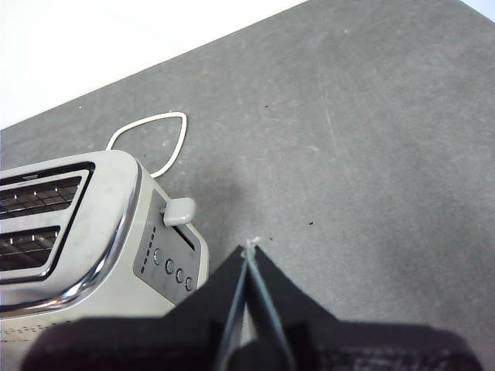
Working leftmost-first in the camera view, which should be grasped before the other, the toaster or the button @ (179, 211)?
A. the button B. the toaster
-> B
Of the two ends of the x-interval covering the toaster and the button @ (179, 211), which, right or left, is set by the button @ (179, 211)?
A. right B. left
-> A
